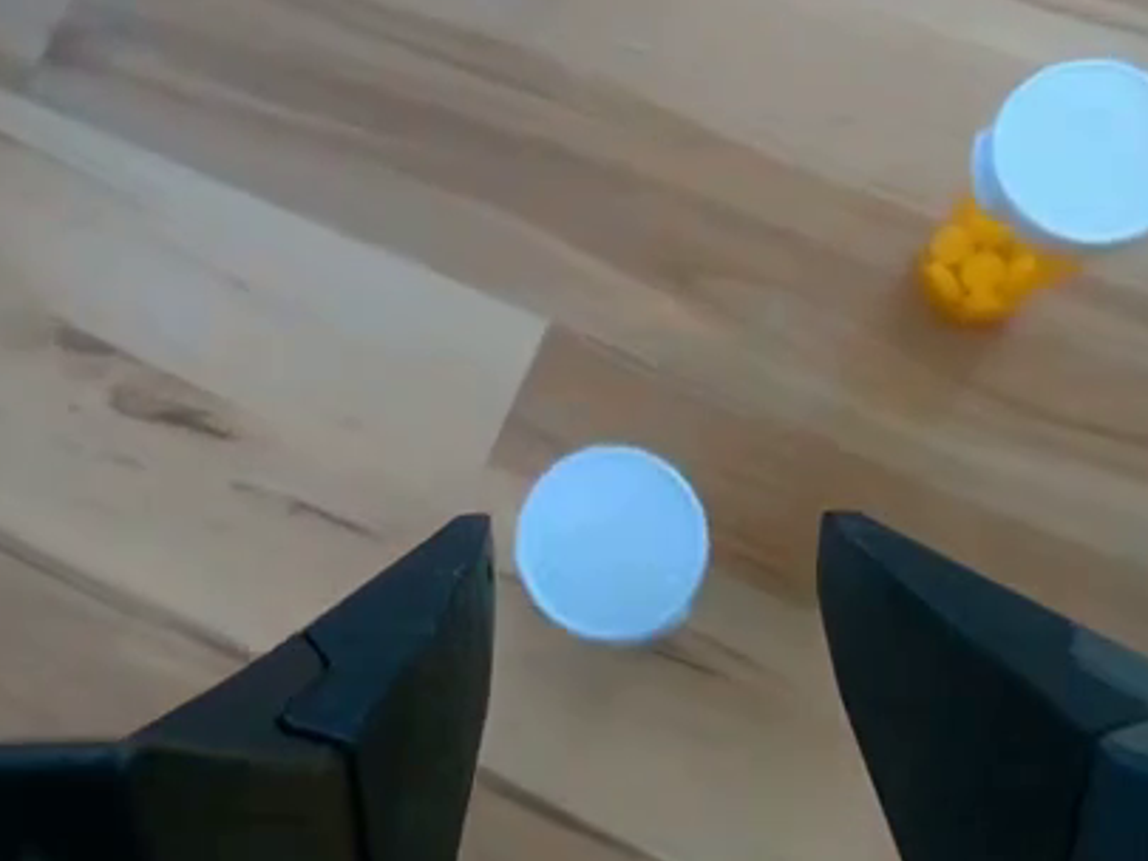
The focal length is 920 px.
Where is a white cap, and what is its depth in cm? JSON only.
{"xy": [613, 548], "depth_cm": 12.7}
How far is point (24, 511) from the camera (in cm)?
20.7
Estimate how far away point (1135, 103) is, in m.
0.13
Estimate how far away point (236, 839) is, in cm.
4.3
